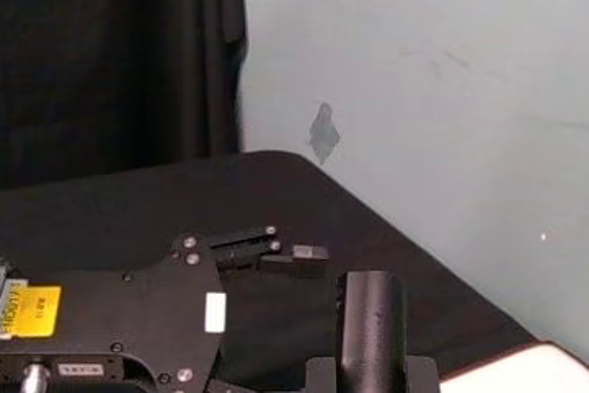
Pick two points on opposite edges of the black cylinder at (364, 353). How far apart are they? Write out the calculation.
Actual size ≈ 1.6 cm
Edges: (338, 353), (405, 353)
Size in pixels = 405 − 338 = 67 px
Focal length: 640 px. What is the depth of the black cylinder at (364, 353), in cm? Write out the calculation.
Depth = focal length × actual size / size in pixels = 640 × 1.6 / 67 = 15.3 cm
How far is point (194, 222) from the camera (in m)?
0.62
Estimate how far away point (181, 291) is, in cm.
28.5
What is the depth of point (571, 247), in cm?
45.2
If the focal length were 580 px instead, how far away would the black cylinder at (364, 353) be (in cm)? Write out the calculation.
Depth = focal length × actual size / size in pixels = 580 × 1.6 / 67 = 13.9 cm
